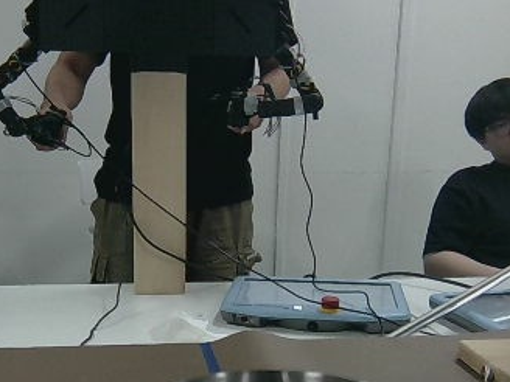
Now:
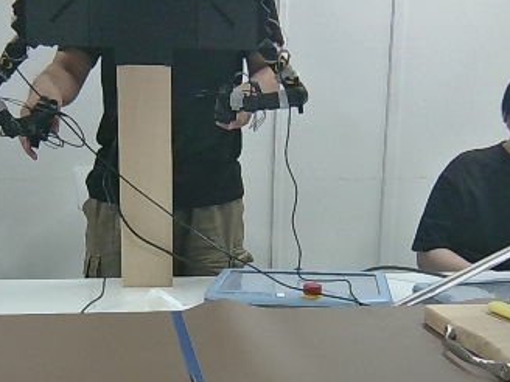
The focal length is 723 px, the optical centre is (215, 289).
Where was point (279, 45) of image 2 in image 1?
[294, 49]
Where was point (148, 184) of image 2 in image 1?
[161, 193]
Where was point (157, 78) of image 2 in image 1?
[172, 85]
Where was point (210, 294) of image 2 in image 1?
[226, 306]
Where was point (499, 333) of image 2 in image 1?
out of view
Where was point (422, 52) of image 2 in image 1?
[429, 45]
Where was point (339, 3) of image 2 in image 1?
out of view
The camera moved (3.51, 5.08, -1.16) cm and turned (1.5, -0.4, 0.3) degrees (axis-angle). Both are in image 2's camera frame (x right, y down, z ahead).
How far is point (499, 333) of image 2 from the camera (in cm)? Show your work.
In image 1: out of view, so can't triangulate
Estimated depth ≈ 60.3 cm
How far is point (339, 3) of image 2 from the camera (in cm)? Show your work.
In image 1: out of view, so can't triangulate
Estimated depth ≈ 256.7 cm
